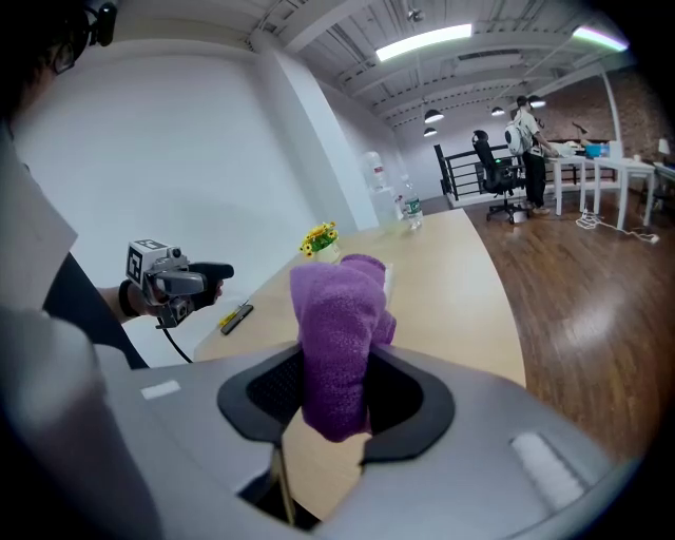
So how far away from us is point x=199, y=312 in this picture? -> around 606 mm
So how far away from us is point x=319, y=149 in this picture? -> around 1092 mm
So how far away from us is point x=342, y=206 in this picture? -> around 1280 mm
